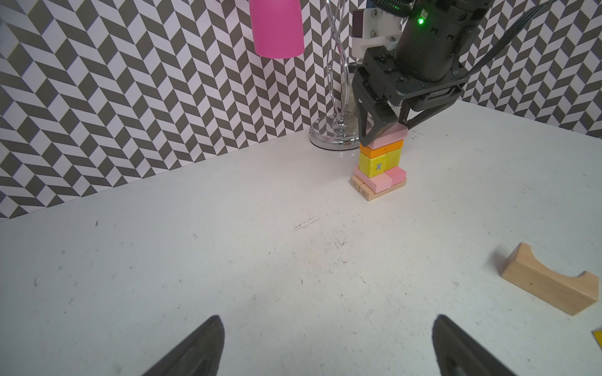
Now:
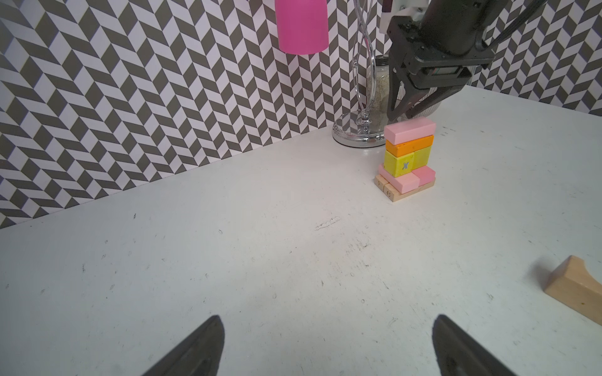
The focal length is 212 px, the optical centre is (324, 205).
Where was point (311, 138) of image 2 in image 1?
[288, 141]
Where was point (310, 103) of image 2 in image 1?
[286, 107]
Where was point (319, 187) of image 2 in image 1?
[297, 189]
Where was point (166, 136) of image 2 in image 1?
[131, 138]
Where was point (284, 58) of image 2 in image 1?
[259, 62]
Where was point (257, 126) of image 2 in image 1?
[232, 128]
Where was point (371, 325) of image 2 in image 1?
[349, 317]
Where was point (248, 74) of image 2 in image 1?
[222, 75]
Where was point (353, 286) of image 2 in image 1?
[331, 282]
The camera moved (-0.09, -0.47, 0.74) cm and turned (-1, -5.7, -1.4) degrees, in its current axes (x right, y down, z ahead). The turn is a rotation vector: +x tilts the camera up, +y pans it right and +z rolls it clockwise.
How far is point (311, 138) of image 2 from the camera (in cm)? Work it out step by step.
In image 1: (288, 141)
Lens distortion: small
With the camera's turn undone = (288, 141) rotated by (1, 5.7, 1.4) degrees = (311, 137)
Disparity in y = 137 - 138 = -1 px, too small to triangulate
Depth by eye: about 50.0 cm
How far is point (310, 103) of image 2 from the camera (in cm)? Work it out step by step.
In image 1: (286, 107)
Lens distortion: small
With the camera's turn undone = (286, 107) rotated by (1, 5.7, 1.4) degrees = (310, 103)
Disparity in x = 310 - 310 = 0 px, too small to triangulate
Depth by eye: about 53.0 cm
